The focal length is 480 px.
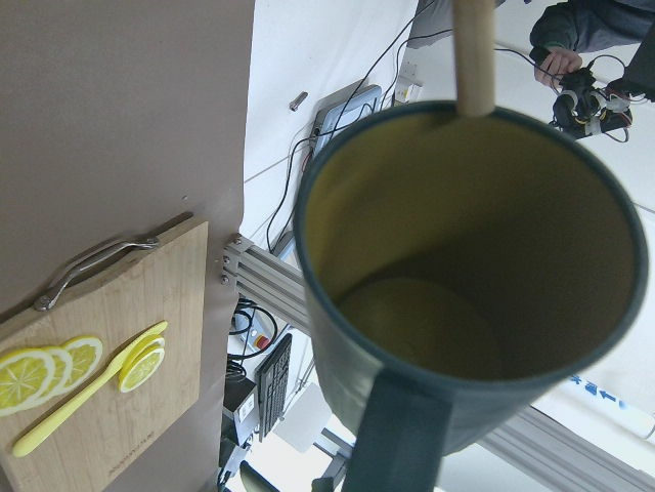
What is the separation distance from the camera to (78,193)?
14.07 inches

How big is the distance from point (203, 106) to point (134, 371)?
27.6 centimetres

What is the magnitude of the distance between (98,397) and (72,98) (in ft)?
0.982

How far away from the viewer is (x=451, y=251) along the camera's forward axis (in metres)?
0.159

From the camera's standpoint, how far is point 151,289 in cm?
46.8

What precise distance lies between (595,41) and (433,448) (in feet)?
4.521

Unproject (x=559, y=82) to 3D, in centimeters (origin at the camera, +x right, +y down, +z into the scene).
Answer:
(49.1, -35.3, 101.0)

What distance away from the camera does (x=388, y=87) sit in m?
1.083

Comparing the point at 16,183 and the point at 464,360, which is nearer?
the point at 464,360

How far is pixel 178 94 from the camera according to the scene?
1.301ft

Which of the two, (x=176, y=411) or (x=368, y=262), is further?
(x=176, y=411)

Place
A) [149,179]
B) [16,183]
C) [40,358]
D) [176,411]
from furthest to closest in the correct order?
1. [176,411]
2. [149,179]
3. [40,358]
4. [16,183]

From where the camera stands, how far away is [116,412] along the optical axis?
0.517 metres

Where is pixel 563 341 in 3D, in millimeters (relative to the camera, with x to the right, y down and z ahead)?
(60, 24, 121)

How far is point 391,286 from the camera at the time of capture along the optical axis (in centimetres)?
17.5

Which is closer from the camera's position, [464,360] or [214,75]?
[464,360]

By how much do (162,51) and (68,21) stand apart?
8.0cm

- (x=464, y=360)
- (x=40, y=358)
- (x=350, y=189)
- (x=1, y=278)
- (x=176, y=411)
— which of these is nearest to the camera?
(x=350, y=189)

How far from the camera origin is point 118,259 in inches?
16.62

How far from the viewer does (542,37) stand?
115.3cm

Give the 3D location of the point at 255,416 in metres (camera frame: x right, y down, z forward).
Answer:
(-0.185, 0.427, 1.214)

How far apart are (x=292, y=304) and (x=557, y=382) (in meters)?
0.473

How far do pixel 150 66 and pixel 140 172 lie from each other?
89 millimetres
